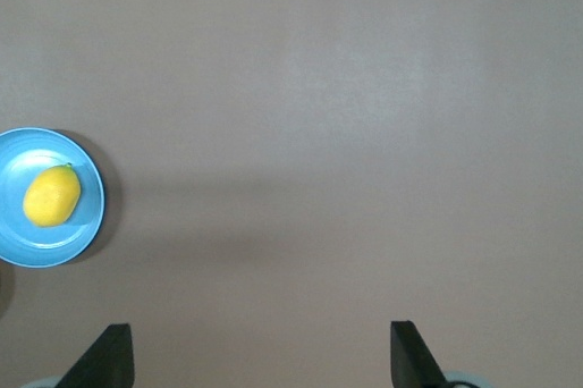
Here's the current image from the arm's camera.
Q: I'm about to grab the lemon. How wide is it? Tell me briefly.
A: Width-wise, the lemon comes in at 8.1 cm.
Q: What's the distance to the blue plate seen at 6,166 from the camera position? Answer in a sentence.
A: Along the camera's viewing axis, the blue plate seen at 6,166 is 63.2 cm out.
Q: If you measured straight from the lemon seen at 53,192 to the blue plate seen at 6,166 with a ruler, what would you get? Answer in a sentence.
A: The segment joining the lemon seen at 53,192 and the blue plate seen at 6,166 has a length of 12.0 cm.
